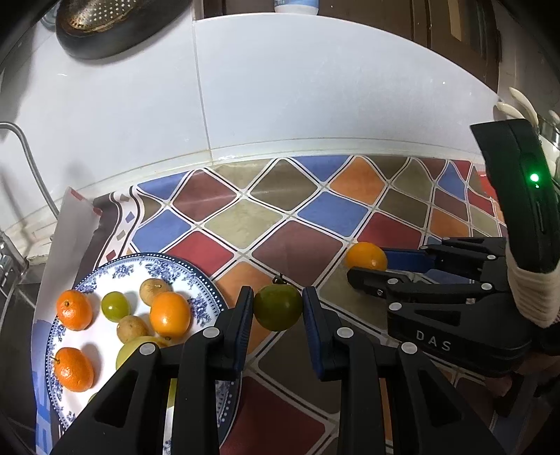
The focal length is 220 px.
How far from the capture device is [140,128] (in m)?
0.217

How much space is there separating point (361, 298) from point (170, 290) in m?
0.161

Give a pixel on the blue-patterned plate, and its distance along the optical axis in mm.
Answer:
(196, 276), 175 mm

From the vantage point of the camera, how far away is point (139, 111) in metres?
0.201

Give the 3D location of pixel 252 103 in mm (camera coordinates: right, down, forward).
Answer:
(-31, -170, 233)

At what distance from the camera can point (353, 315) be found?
157mm

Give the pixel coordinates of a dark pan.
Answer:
(104, 27)

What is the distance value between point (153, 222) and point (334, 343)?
0.266 m

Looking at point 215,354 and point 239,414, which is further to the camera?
point 239,414

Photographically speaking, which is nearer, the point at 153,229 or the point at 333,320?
the point at 333,320

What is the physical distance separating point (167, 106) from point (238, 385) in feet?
0.983

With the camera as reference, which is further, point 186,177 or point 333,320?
point 186,177

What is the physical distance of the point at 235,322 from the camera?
0.283 feet

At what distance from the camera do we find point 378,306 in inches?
6.30

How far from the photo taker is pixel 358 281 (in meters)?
0.157

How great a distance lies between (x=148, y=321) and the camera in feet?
0.492

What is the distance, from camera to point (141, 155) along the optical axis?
244 millimetres

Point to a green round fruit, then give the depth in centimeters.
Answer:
[278, 307], 10.9 centimeters

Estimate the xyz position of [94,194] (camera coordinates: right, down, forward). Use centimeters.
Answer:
(-28.8, -6.9, 24.3)

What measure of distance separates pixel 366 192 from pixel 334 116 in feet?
0.386

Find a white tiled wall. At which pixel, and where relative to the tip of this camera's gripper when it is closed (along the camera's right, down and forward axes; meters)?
(315, 87), offset (0.050, -0.231, 0.098)
